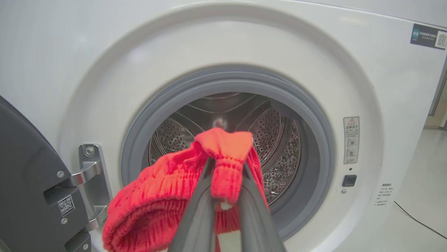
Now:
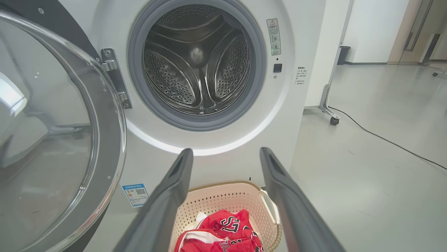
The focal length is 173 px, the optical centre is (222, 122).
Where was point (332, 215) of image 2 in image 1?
out of view
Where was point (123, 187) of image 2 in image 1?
out of view
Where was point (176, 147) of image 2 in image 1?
out of view
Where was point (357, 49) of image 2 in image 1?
hidden
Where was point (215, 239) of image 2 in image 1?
out of view
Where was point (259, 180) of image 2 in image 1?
out of view
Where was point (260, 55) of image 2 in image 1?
[327, 163]
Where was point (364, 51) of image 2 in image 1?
hidden
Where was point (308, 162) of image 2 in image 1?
out of view
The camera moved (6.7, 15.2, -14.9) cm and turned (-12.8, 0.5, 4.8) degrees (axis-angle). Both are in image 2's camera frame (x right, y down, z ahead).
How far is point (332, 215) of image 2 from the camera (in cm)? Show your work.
In image 1: out of view, so can't triangulate
Estimated depth ≈ 55.6 cm
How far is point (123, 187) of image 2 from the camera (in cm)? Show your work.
In image 1: out of view, so can't triangulate
Estimated depth ≈ 53.1 cm
